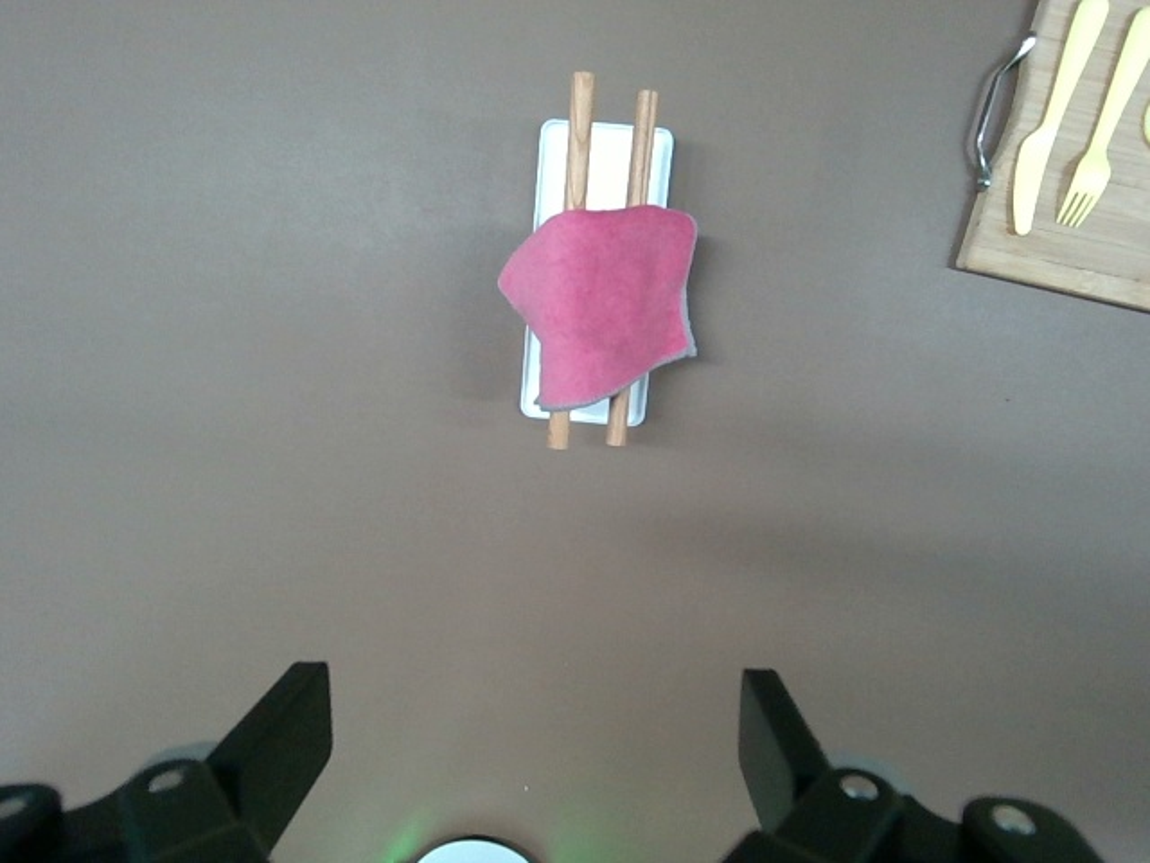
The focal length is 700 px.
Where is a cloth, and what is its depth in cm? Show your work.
Pixel: (597, 283)
Opposite edges: (582, 211), (638, 378)
Span in pixels = √((638 − 582)² + (378 − 211)²) = 176 px
True span ≈ 12.0 cm
Depth = focal length × true span ÷ span in pixels = 700 × 12.0 ÷ 176 = 47.7 cm
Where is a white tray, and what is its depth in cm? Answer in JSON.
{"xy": [608, 135], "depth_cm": 55.1}
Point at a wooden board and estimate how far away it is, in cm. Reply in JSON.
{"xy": [1100, 259], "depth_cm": 55.6}
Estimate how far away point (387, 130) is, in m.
0.562
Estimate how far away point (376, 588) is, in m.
0.638
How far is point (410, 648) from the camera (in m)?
0.649
